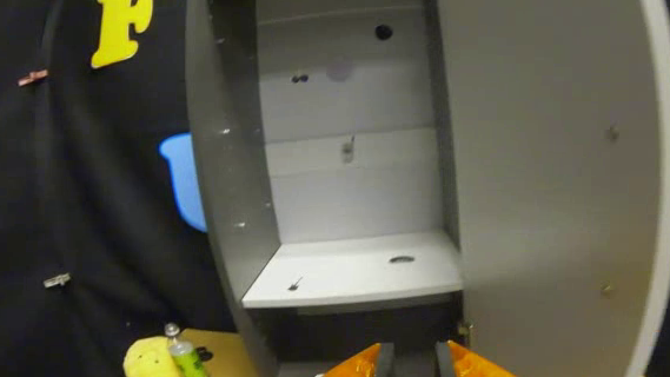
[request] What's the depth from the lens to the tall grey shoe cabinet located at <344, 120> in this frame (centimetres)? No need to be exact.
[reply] 75
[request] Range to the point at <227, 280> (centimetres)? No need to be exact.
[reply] 52
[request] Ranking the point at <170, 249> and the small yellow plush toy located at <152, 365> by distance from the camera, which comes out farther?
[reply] point at <170, 249>
